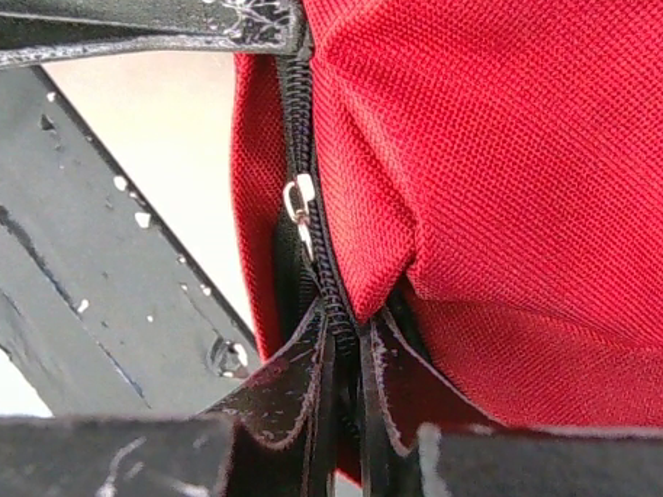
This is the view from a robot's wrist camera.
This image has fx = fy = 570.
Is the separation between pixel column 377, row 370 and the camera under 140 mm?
Yes
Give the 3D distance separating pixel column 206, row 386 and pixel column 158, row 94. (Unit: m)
0.120
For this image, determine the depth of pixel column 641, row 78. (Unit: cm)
10.0
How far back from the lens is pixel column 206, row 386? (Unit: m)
0.244
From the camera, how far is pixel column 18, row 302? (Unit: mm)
265
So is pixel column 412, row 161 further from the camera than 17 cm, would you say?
No
